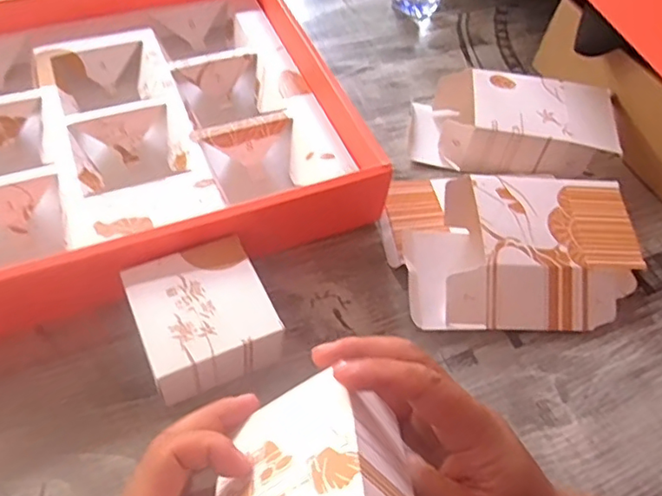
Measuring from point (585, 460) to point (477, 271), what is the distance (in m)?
0.149

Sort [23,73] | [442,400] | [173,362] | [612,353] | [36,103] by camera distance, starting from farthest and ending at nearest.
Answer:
[23,73] > [36,103] > [612,353] > [173,362] > [442,400]

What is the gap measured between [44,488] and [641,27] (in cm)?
56.1

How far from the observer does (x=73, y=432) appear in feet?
1.207

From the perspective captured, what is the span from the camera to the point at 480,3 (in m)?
0.724

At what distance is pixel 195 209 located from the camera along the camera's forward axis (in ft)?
1.412

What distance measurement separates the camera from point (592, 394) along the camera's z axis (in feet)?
1.369

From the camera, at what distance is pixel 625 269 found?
45.8 cm

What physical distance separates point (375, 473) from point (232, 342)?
147 millimetres

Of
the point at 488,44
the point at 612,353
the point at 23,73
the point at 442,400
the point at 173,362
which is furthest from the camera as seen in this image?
the point at 488,44

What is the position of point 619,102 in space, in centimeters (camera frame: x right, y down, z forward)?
(27.7, -14.0, 54.4)

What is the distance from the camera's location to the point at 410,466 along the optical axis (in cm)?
28.4

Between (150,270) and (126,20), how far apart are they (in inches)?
12.72

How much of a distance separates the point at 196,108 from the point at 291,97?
96 millimetres

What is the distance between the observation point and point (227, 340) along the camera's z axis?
359 mm

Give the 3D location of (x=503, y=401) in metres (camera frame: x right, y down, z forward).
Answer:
(0.125, 0.111, 0.408)

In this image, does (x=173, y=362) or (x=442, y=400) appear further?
(x=173, y=362)

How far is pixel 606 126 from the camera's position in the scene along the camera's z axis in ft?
1.720

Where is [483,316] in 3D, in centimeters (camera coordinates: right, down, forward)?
(11.7, 5.3, 43.1)

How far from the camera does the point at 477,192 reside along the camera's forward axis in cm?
46.4

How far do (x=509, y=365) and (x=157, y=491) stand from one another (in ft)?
0.907

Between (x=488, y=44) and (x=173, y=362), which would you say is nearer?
(x=173, y=362)

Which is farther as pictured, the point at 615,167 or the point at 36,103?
the point at 615,167
